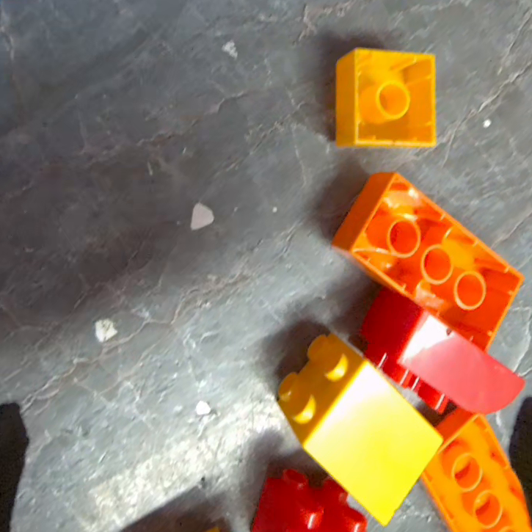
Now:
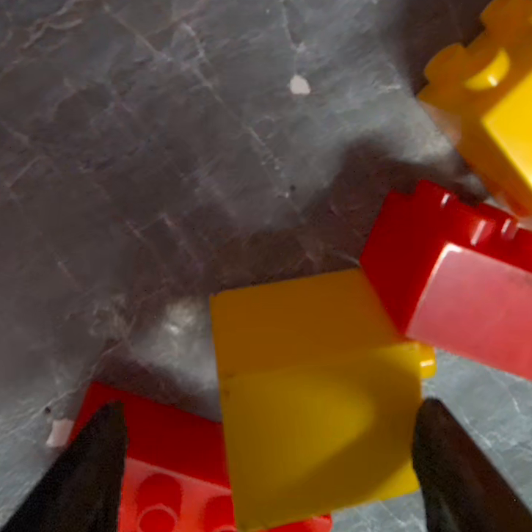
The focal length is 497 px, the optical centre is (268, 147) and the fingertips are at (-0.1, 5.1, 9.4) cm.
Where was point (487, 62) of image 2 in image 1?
[305, 402]
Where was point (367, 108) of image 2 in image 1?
[249, 415]
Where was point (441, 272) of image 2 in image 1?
out of view
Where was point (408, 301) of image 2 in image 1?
out of view
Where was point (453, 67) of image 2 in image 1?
[290, 397]
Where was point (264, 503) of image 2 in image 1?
out of view
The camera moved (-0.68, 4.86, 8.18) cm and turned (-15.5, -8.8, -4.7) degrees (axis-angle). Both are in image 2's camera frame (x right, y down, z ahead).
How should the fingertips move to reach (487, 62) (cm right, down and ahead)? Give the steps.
In image 1: (305, 402)
Lens distortion: small, but non-square pixels can throw off triangulation
Depth: about 8.8 cm
Right of the camera = (x - centre x) * depth / focal length = (487 - 268) * 8.8 / 497 = 3.9 cm
Down from the camera = (y - centre y) * depth / focal length = (62 - 147) * 8.8 / 497 = -1.5 cm
Offset = (right, down, depth) - fingertips = (3.9, -1.5, 8.8) - (-0.1, 5.1, 9.4) = (4.0, -6.6, -0.6) cm
Between the fingers? no
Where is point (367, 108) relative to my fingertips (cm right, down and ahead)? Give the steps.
In image 1: (249, 415)
Lens distortion: small, but non-square pixels can throw off triangulation
Depth: about 11.6 cm
Right of the camera = (x - centre x) * depth / focal length = (367 - 268) * 11.6 / 497 = 2.3 cm
Down from the camera = (y - centre y) * depth / focal length = (108 - 147) * 11.6 / 497 = -0.9 cm
Offset = (right, down, depth) - fingertips = (2.3, -0.9, 11.6) - (-0.1, 5.1, 9.4) = (2.4, -6.0, 2.2) cm
Between the fingers? no
